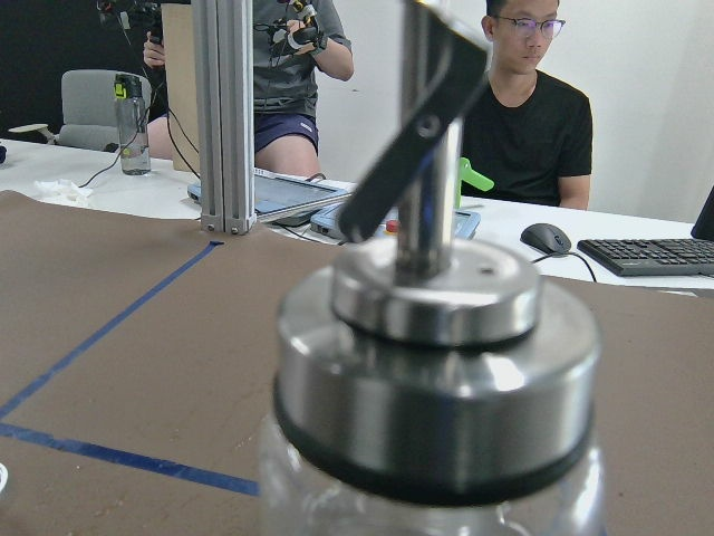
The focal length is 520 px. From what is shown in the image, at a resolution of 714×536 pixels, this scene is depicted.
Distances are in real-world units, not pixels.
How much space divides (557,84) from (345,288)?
148.0 cm

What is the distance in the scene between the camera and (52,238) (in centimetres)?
63.5

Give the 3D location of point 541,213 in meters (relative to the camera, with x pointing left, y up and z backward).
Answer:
(-0.431, 0.123, -1.214)

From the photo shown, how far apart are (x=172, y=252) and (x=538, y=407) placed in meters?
0.52

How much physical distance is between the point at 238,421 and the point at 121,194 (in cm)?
92.3

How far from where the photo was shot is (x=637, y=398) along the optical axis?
42.5 cm

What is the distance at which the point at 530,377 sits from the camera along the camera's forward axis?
19.4 centimetres

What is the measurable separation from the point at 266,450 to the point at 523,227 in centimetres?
94.5

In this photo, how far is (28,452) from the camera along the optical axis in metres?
0.33

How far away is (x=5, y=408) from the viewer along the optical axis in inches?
14.18

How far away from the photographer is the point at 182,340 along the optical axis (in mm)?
454

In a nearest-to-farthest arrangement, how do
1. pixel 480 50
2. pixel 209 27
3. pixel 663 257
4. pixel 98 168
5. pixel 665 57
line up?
pixel 480 50 < pixel 209 27 < pixel 663 257 < pixel 98 168 < pixel 665 57

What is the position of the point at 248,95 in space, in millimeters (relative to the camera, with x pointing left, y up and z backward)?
(131, 203, -614)

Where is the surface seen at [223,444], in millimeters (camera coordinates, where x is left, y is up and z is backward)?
(90, -119, -344)

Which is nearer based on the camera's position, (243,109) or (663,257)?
(243,109)

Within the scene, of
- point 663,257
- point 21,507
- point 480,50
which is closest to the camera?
point 480,50

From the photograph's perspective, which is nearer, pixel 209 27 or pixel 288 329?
pixel 288 329

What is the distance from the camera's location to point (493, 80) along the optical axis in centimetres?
146.6

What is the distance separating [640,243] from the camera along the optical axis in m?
1.02

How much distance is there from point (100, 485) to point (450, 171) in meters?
0.28

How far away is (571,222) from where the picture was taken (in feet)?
3.83

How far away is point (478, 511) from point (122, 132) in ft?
4.24

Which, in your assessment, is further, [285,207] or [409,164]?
[285,207]
